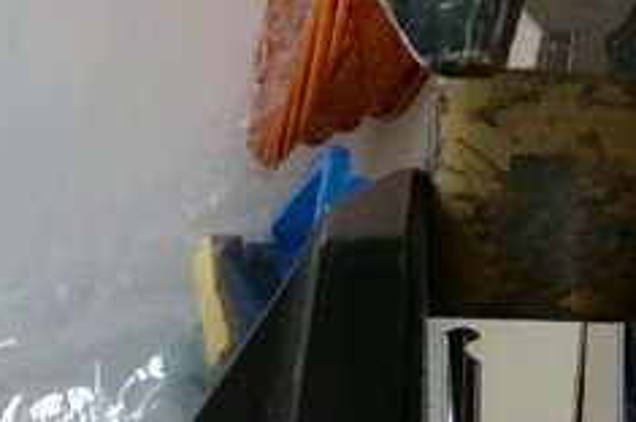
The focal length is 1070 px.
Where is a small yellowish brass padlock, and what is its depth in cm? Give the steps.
Pixel: (550, 198)
Opposite edges: (553, 71), (553, 320)
Size in the image = 320 - 71 = 249 px
Actual size ≈ 2.2 cm
Distance from the camera = focal length × actual size / size in the image = 1070 × 2.2 / 249 = 9.5 cm
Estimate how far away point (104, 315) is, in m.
0.553
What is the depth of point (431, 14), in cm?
9.9
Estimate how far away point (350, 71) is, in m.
0.542
